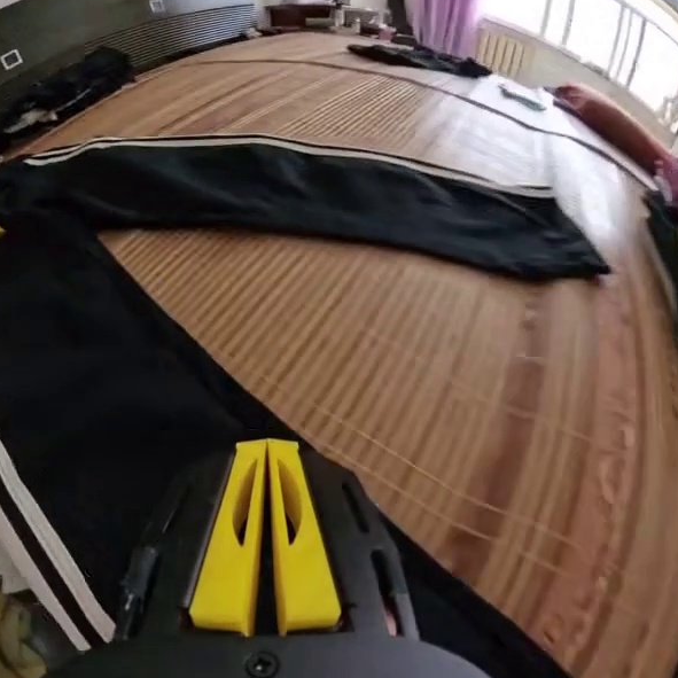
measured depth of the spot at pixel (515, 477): 0.208 m
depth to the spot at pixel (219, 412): 0.210 m
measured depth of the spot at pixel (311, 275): 0.306 m
